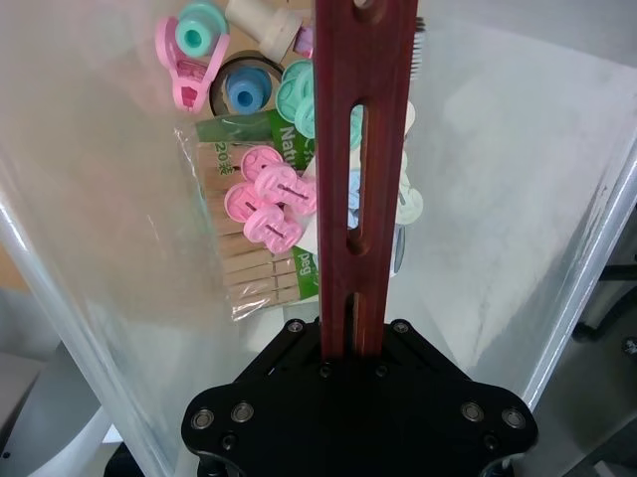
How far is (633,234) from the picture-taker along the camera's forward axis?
3.570 ft

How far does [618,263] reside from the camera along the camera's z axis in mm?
1134

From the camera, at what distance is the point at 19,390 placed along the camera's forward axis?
17.94 inches

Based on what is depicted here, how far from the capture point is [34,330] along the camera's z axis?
587 mm

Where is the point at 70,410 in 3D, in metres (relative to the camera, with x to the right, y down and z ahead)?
(-0.275, 0.193, 0.432)

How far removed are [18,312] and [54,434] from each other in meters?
0.24

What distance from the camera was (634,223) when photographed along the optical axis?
1078 millimetres

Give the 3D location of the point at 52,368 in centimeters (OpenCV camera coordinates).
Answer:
(-29.9, 14.7, 43.9)

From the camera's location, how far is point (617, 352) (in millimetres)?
1320

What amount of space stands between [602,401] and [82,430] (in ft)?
5.74

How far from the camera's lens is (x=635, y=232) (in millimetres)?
1084

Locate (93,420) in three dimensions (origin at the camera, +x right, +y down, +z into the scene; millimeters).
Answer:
(-258, 211, 447)

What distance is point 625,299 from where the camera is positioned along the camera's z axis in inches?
44.28

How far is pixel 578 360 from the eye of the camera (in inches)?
53.30
